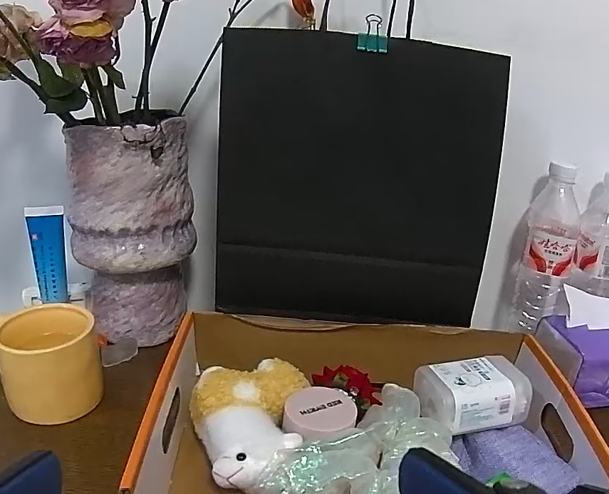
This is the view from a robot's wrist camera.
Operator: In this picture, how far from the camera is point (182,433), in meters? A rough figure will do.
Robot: 0.41 meters
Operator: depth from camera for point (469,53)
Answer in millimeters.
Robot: 428 millimeters
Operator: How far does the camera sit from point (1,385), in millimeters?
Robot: 450 millimeters
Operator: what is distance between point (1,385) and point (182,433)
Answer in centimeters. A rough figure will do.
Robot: 20 centimeters
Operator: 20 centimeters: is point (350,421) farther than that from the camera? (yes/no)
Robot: Yes
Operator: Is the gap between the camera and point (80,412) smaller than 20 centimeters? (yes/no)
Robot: No
